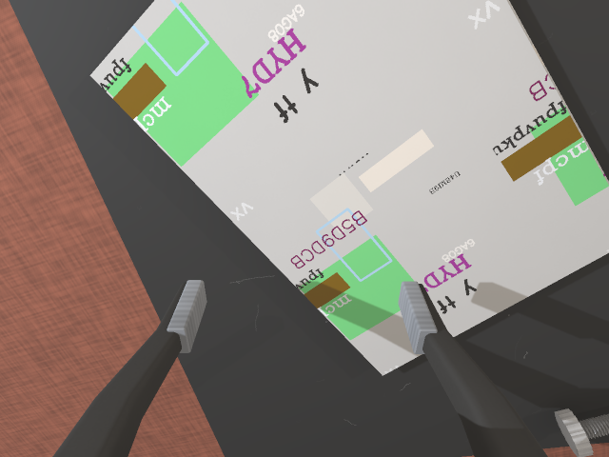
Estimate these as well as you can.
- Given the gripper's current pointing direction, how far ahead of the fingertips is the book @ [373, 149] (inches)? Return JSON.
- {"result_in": 1.2}
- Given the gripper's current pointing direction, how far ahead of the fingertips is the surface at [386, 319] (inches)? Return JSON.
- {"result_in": 0.9}
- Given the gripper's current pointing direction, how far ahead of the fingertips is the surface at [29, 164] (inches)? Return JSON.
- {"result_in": 1.9}
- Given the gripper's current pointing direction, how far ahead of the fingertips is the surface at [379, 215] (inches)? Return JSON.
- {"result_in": 1.1}
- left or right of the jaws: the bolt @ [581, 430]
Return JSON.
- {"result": "right"}
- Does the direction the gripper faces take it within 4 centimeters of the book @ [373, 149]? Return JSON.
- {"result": false}
